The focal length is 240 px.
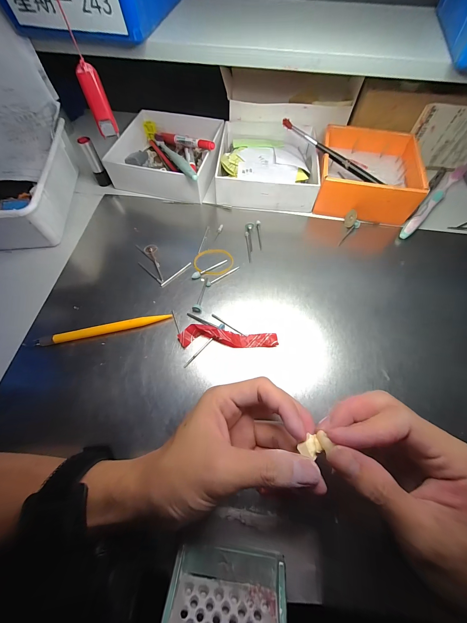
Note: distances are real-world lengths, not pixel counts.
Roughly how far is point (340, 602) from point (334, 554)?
2.4 centimetres

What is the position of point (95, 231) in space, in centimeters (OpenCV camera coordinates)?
(-18.9, -11.0, 33.4)

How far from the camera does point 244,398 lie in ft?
0.554

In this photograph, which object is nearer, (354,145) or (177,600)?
(177,600)

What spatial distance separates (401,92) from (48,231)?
0.460m

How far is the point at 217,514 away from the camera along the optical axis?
0.184 metres

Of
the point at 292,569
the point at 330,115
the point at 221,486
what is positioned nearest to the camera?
the point at 221,486

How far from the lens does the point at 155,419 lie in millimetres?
214

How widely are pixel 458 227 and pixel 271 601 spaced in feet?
1.421

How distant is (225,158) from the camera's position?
0.345 metres

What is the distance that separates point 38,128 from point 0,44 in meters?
0.074

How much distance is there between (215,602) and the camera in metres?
0.153

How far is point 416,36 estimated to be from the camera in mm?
282

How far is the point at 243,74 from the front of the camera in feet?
1.199

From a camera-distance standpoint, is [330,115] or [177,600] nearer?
[177,600]

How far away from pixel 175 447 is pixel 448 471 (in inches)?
6.05

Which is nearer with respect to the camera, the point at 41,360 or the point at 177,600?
the point at 177,600

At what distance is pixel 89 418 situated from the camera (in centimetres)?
22.0

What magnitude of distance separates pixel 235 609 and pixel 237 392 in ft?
0.426

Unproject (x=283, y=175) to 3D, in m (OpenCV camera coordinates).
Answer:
(0.063, -0.170, 0.305)

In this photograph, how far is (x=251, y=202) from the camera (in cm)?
32.4

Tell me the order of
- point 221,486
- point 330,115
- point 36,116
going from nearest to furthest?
point 221,486, point 36,116, point 330,115

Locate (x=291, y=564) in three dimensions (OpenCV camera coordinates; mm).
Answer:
(42, 180, 174)
